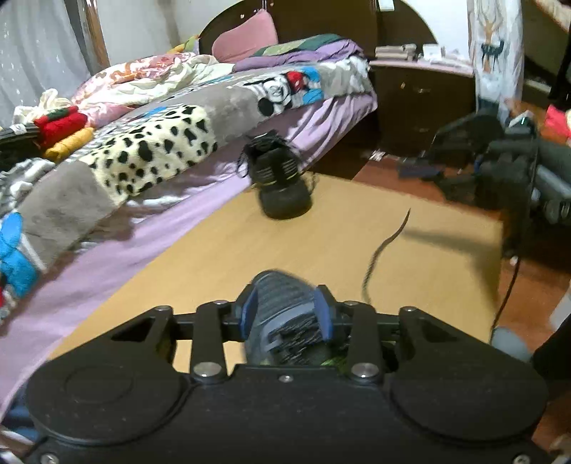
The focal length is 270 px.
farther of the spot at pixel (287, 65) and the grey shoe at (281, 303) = the spot at pixel (287, 65)
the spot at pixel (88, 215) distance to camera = 37.5 centimetres
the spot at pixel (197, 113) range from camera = 53.7 centimetres
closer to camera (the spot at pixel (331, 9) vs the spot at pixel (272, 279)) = the spot at pixel (272, 279)
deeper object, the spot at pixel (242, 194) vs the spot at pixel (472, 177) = the spot at pixel (242, 194)
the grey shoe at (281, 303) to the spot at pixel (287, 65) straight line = 105.9 centimetres
